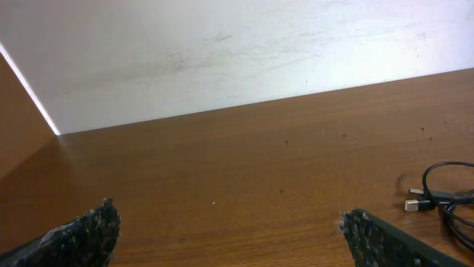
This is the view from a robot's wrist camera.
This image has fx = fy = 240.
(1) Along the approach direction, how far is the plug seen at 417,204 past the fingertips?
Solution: 5.6 in.
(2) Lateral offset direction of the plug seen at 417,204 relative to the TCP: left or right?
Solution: Right.
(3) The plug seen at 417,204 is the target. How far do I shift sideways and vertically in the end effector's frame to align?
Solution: 8.2 in right and 4.8 in down.
